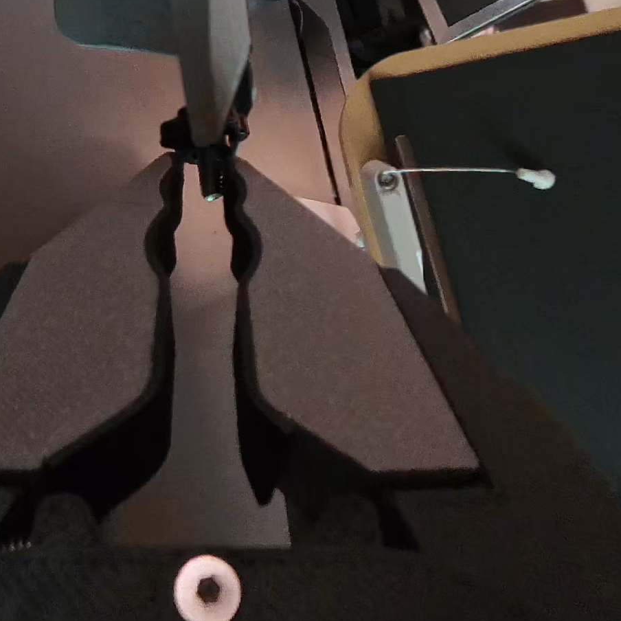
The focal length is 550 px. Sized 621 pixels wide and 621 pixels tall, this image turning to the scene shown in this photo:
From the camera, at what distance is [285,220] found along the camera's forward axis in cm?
10.7

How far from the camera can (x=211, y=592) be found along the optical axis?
0.057 metres

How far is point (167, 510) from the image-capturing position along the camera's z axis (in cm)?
23.6

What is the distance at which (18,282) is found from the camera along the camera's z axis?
0.084 m

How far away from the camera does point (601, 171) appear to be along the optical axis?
1.096 feet

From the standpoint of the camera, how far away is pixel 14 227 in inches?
7.12

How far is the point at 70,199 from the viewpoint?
0.678 feet

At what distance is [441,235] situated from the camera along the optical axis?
32.0 cm

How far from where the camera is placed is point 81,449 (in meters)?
0.066
